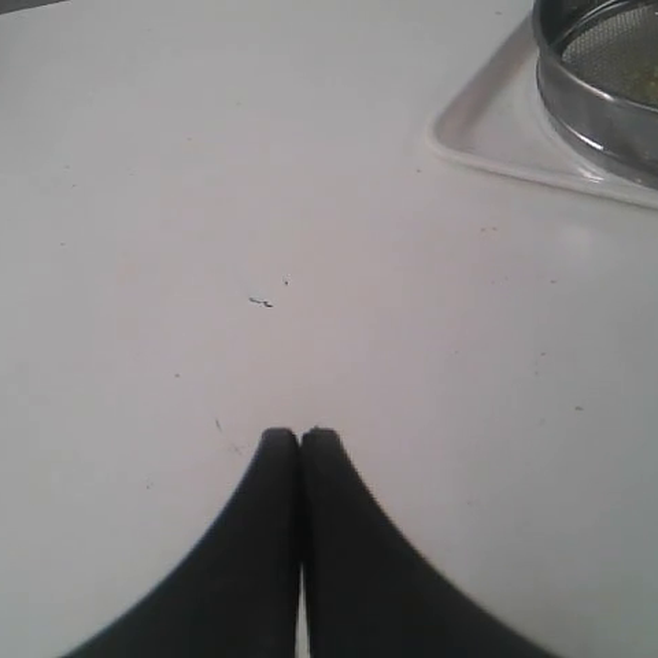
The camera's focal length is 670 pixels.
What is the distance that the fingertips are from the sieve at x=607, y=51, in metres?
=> Around 0.379 metres to the sieve at x=607, y=51.
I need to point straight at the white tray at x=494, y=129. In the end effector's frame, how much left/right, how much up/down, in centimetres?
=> You'd move 11.4 centimetres to the right and 2.7 centimetres up.
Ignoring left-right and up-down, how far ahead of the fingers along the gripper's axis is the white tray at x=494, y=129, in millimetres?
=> Roughly 291 millimetres ahead of the tips.
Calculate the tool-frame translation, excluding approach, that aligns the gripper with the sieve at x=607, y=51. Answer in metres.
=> The sideways and vertical offset from the gripper's axis to the sieve at x=607, y=51 is 0.185 metres to the right and 0.067 metres up.
